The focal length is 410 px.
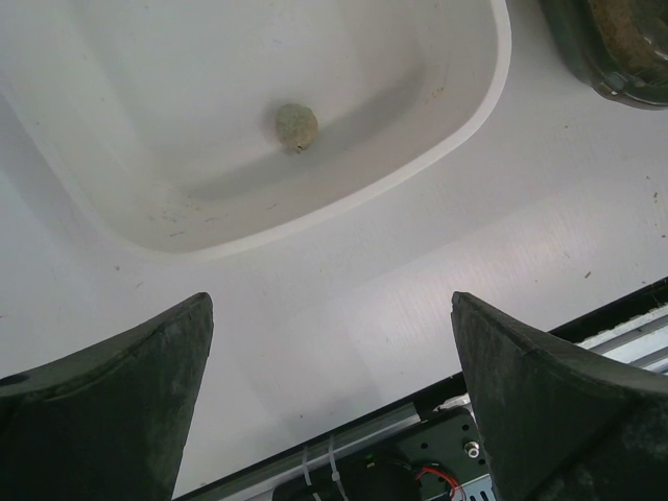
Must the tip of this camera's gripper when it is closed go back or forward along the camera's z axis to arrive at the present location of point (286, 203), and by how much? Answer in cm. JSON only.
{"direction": "forward", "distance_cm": 14.4}

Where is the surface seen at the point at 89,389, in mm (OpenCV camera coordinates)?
(-46, 26, 74)

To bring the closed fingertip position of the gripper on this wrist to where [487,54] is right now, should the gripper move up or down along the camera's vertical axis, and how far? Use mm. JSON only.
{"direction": "up", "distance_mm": 133}

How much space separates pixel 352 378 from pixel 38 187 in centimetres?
29.6

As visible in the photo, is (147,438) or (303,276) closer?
(147,438)

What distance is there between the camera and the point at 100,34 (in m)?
0.29

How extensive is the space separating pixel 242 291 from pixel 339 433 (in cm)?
15.8

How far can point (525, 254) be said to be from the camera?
0.34 metres

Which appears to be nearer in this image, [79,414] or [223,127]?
[79,414]

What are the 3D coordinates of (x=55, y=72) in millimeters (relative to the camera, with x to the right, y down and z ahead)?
(-186, -118, 265)

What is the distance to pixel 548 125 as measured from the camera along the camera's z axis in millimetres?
313

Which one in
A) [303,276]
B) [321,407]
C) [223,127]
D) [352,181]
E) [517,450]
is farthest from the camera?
[321,407]

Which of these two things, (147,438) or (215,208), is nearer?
(147,438)

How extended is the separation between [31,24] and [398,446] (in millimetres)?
427

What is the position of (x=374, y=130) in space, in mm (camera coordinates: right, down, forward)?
(28, -91, 308)

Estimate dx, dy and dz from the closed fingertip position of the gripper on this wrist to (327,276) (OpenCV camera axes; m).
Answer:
(-0.006, 0.002, 0.185)

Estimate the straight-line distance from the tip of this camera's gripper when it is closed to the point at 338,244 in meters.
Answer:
0.18

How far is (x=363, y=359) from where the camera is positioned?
35.1 cm

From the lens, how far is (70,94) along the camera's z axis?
272mm

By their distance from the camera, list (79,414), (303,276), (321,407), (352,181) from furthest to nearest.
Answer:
(321,407), (303,276), (352,181), (79,414)

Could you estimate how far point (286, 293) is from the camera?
33.6 centimetres

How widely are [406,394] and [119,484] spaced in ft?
1.00

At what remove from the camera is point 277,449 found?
368mm

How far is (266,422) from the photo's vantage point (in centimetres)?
36.2

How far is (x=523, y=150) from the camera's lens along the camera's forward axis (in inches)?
12.46

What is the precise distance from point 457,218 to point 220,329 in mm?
216
